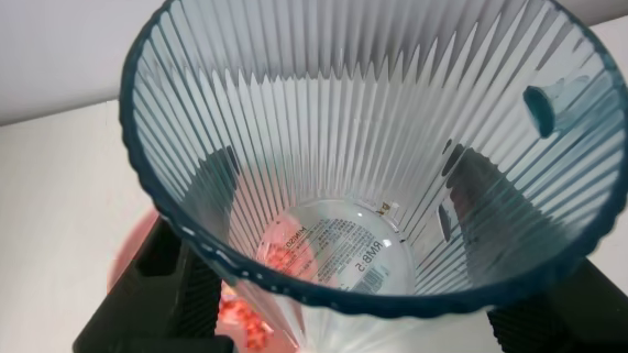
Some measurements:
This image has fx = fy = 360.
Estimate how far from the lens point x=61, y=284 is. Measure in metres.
0.33 m
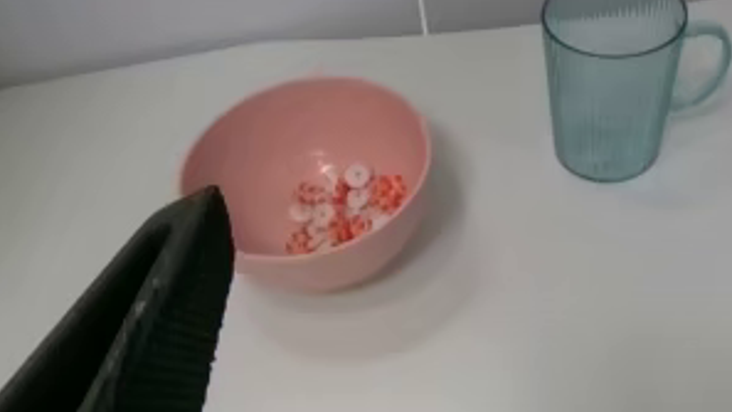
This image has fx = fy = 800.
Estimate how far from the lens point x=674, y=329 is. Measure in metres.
0.42 m
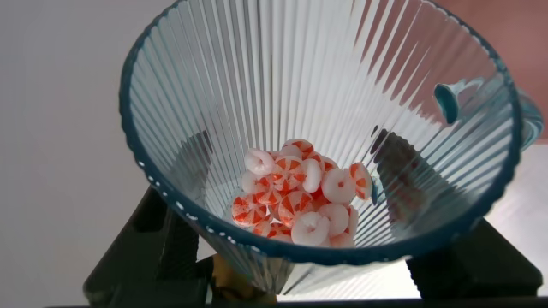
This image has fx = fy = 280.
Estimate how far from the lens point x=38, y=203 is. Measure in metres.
0.28 m
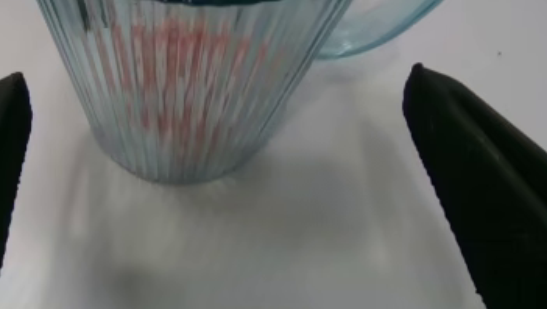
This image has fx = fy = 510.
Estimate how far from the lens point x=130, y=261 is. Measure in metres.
0.16 m
